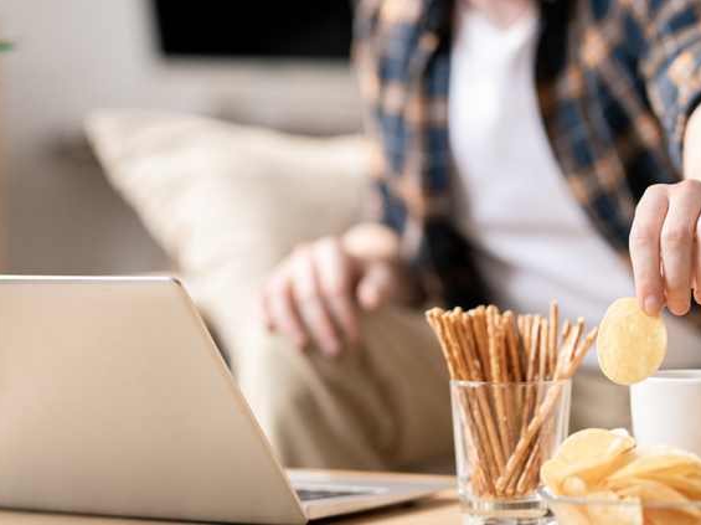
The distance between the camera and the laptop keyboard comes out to 1.05 m.
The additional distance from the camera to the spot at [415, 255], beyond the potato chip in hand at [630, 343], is 0.91 m.
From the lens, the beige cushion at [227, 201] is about 1.88 m away.
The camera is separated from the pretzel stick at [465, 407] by 0.92 m.
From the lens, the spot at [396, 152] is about 1.75 m away.
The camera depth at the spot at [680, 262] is 0.82 m.
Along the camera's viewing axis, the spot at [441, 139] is 1.65 m out.
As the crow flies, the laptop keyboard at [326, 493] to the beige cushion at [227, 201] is 0.89 m.
